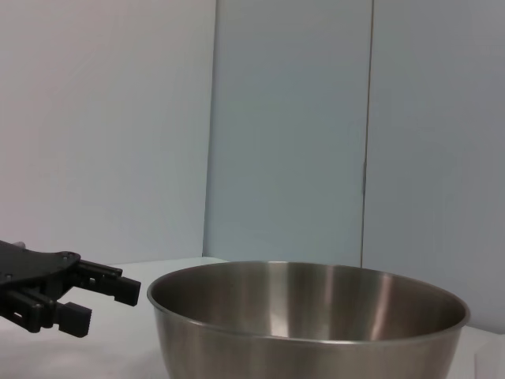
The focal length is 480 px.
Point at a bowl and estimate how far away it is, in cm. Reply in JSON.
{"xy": [308, 347], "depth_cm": 24.7}
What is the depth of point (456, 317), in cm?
32.2
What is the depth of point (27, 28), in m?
0.765
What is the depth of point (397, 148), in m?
0.677
